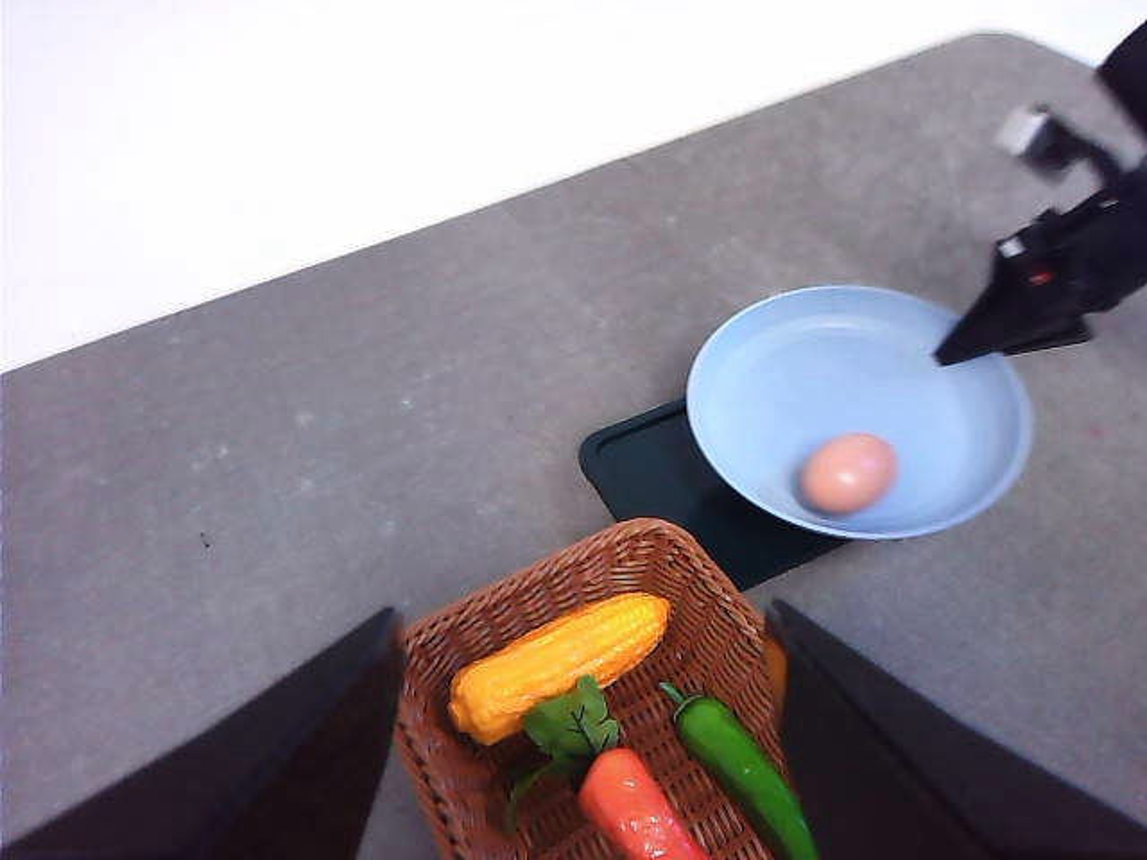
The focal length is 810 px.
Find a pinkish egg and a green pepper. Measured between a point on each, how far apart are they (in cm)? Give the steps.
Pinkish egg: pixel (850, 470), depth: about 51.5 cm
Green pepper: pixel (710, 730), depth: about 42.8 cm
Difference in the image plane: about 16.6 cm
Depth difference = 51.5 - 42.8 = 8.7 cm
Straight-line distance = sqrt(difference in the image plane^2 + depth difference^2) = sqrt(16.6^2 + 8.7^2) = 18.7 cm
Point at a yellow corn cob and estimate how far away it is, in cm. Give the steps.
Location: (603, 636)
Edge pixels: (452, 718), (669, 607)
Size in the image = sqrt((669 - 452)^2 + (718 - 607)^2) = 244 px
Physical size: about 13.8 cm
Depth = focal length * physical size / size in the image = 810 * 13.8 / 244 = 45.8 cm
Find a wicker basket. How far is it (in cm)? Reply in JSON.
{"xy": [710, 653], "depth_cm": 47.4}
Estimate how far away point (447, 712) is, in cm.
45.9
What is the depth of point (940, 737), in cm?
8.7
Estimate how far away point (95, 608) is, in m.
0.555
